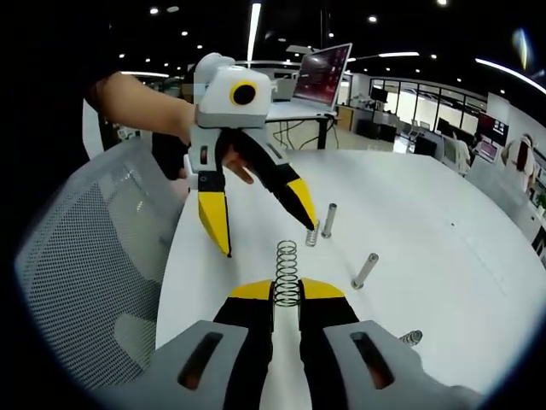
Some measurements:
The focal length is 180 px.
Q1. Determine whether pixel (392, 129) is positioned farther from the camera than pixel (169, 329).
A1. yes

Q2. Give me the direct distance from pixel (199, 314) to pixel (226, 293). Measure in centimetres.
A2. 4.4

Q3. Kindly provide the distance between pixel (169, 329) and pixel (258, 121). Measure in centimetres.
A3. 25.6

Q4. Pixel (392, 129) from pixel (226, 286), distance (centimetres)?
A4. 547.4

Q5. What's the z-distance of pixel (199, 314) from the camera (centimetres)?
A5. 16.1

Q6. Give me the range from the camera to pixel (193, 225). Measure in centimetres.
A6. 28.9

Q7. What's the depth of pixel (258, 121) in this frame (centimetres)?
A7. 18.4

